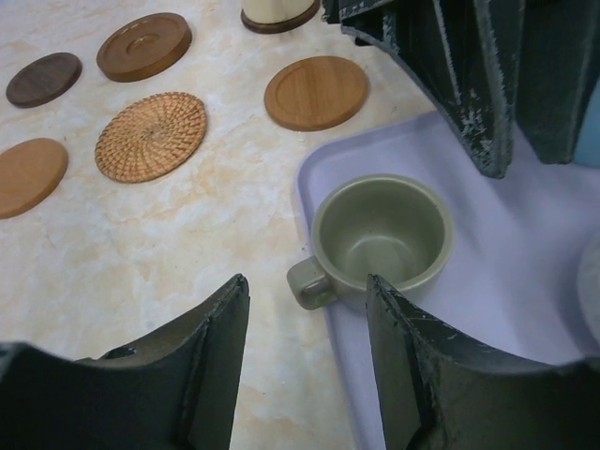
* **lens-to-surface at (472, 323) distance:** 196 mm
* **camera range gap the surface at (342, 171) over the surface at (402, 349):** 175 mm
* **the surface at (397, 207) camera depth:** 196 mm
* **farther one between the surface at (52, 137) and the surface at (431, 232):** the surface at (52, 137)
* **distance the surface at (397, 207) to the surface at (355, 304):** 56 mm
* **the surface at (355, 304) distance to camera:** 190 mm
